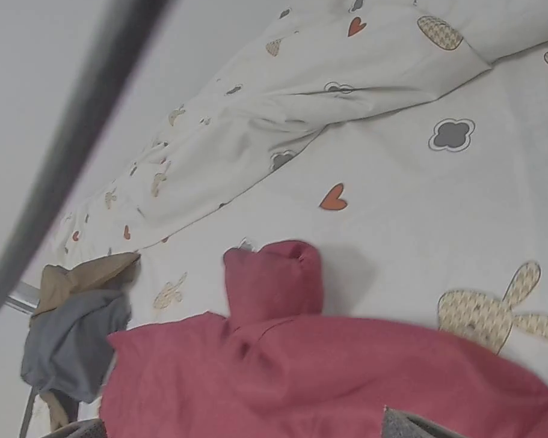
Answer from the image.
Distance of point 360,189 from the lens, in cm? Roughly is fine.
about 33 cm
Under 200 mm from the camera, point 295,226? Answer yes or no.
no
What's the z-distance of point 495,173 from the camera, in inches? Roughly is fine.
about 9 in
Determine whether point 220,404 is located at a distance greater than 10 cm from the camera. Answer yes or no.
yes
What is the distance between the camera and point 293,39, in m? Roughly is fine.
about 0.57 m
